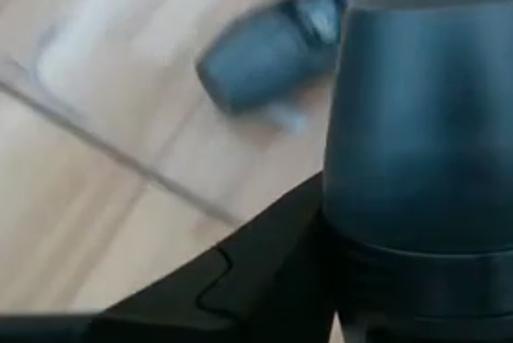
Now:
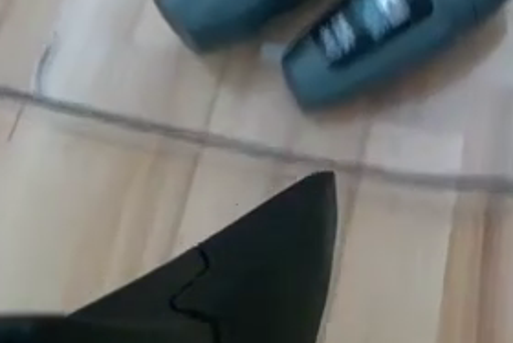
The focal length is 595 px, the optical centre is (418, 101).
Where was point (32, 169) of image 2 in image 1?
[4, 136]
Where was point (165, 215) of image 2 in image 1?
[112, 213]
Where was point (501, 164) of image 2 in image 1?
hidden
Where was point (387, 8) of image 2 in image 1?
hidden
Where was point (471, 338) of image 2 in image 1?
out of view
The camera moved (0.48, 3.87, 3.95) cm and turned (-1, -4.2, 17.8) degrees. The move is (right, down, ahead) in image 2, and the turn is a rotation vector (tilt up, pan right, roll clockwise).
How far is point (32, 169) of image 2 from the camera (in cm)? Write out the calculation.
In image 1: (4, 136)
Lens distortion: too large to triangulate
Depth ~ 25.7 cm
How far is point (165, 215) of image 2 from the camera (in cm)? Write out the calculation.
In image 1: (112, 213)
Lens distortion: small
Corrected for the turn = (112, 213) rotated by (1, 4.2, -17.8) degrees = (211, 277)
Shift in y = 277 - 215 = 62 px
Pixels from centre = 277 - 101 = 176 px
Depth = (focal length * move down - pixels from centre * move ahead) / shift = (595 * 3.87 - 176 * 3.95) / 62 = (2302.65 - 695.2) / 62 = 1607.45 / 62 = 25.9 cm
